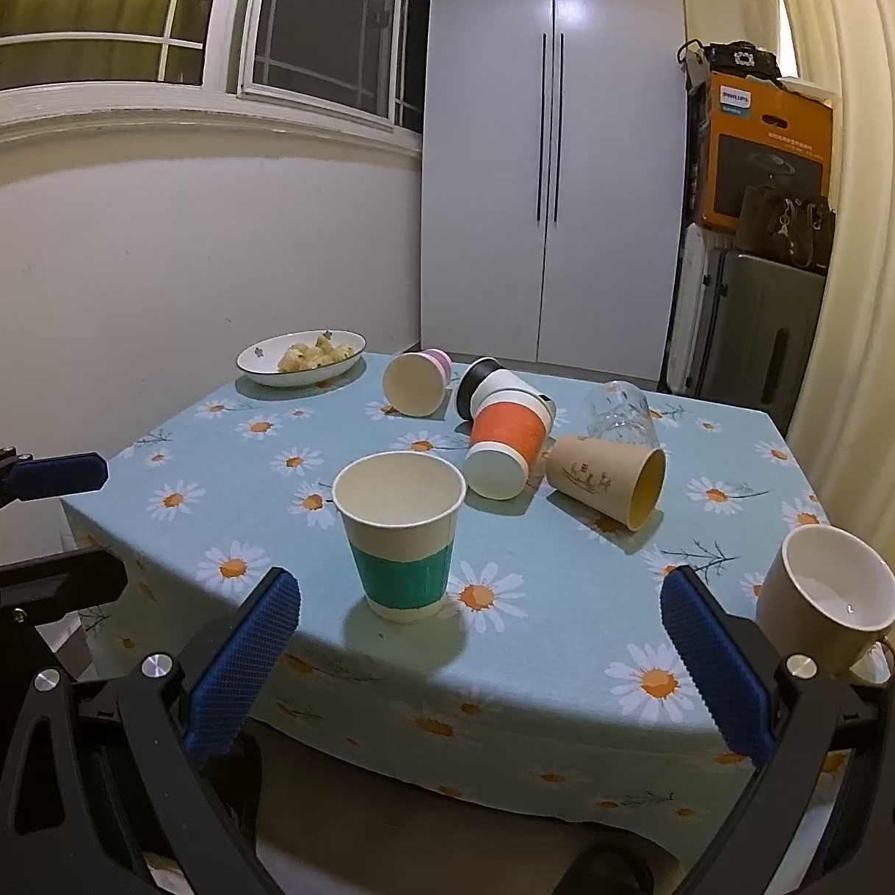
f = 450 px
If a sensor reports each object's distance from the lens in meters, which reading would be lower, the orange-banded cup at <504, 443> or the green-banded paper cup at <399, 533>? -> the green-banded paper cup
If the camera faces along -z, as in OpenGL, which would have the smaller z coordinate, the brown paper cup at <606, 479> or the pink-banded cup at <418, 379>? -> the pink-banded cup
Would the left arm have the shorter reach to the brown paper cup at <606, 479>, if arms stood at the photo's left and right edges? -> no
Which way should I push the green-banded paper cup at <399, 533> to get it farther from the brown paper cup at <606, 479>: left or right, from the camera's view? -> left
